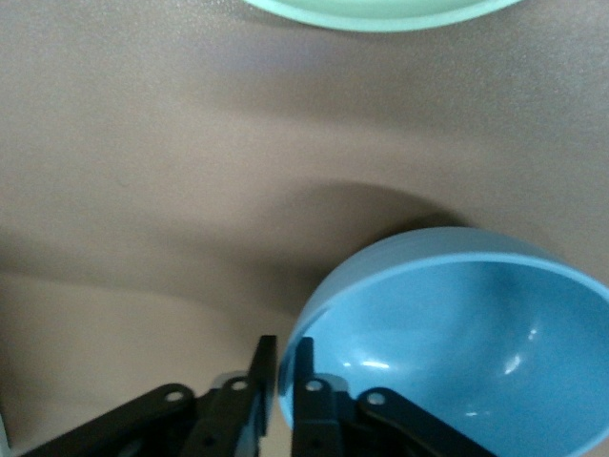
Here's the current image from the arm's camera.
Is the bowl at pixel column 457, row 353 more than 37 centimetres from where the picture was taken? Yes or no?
No.
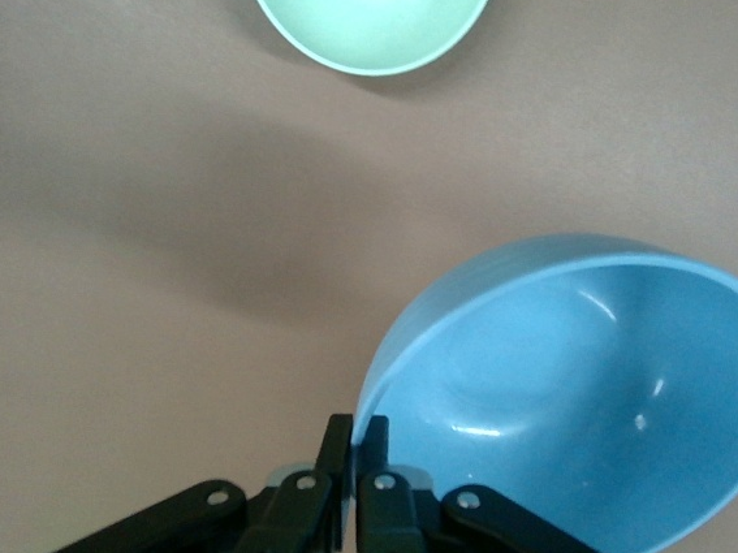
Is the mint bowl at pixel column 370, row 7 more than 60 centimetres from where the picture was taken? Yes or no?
No.
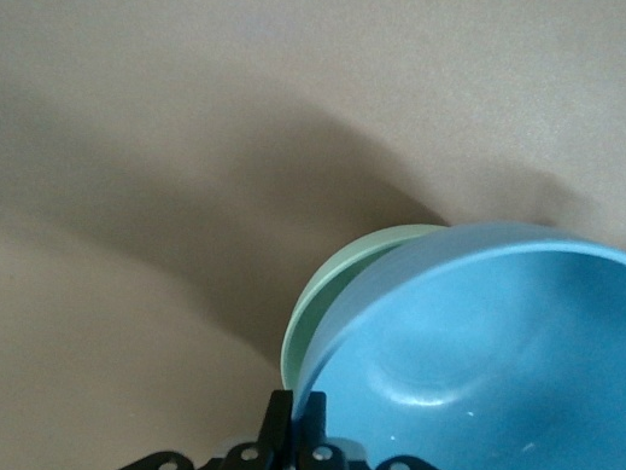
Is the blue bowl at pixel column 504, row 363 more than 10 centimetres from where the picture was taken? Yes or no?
Yes.
